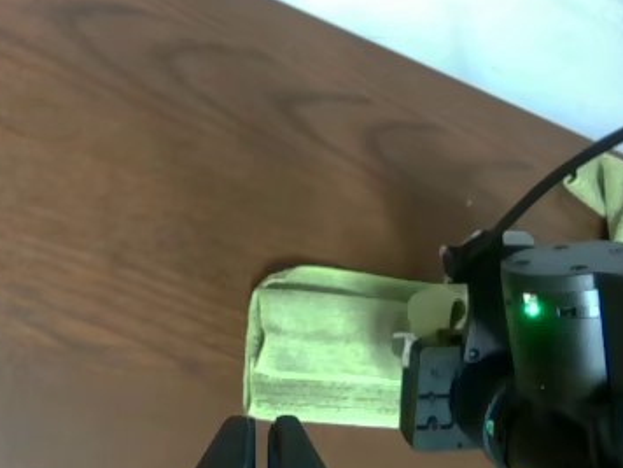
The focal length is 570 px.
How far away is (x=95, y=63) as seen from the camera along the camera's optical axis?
0.442 m

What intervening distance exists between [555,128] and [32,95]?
55.1cm

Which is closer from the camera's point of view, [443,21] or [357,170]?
[357,170]

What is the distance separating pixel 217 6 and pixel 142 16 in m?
0.072

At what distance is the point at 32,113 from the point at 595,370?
0.394 meters

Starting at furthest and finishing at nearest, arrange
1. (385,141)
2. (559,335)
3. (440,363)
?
(385,141) > (440,363) > (559,335)

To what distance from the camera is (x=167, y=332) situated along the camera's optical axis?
1.363 ft

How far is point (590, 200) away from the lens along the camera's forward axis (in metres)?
0.654

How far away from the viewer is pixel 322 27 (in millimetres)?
557

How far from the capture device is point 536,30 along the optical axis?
56.8 centimetres

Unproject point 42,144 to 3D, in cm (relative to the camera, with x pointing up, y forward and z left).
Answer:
(6.7, 40.8, 20.1)

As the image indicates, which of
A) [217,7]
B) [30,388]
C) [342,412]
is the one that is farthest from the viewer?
[217,7]

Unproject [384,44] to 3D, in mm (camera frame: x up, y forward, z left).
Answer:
(193, 592, -73)

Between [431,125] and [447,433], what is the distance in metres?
0.339

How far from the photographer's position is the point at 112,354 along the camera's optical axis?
0.394 metres

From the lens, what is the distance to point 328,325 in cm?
47.7

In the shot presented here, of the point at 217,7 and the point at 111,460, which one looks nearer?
the point at 111,460

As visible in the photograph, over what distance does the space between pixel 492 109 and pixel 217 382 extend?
417mm

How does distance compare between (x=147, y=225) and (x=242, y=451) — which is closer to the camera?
(x=242, y=451)

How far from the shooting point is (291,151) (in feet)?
1.654

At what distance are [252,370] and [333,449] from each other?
0.092 m

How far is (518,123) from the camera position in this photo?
0.646 metres

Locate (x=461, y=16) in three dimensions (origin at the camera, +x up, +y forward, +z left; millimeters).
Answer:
(208, 563, -142)
